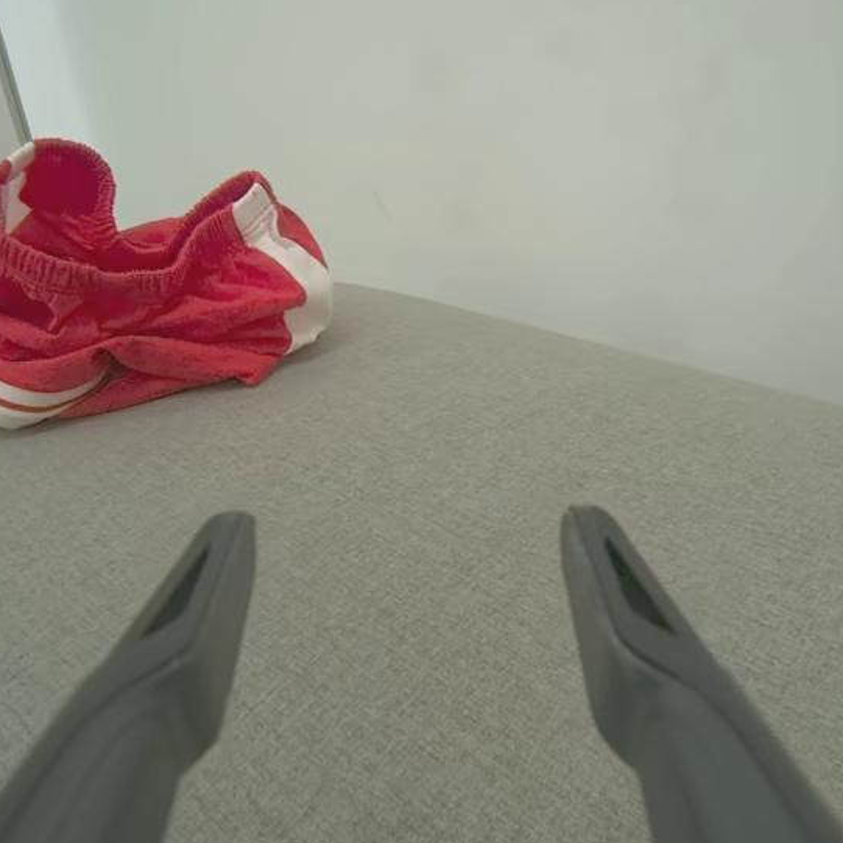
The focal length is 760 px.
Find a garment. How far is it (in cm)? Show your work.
Pixel: (108, 284)
Endpoints: (78, 142), (123, 407)
Size in the image = sqrt((123 - 78)^2 + (407 - 142)^2) = 269 px
True size ≈ 13.0 cm
Distance from the camera = focal length * true size / size in the image = 760 * 13.0 / 269 = 36.7 cm
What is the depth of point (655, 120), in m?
0.530
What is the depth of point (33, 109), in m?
0.976
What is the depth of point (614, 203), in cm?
57.6
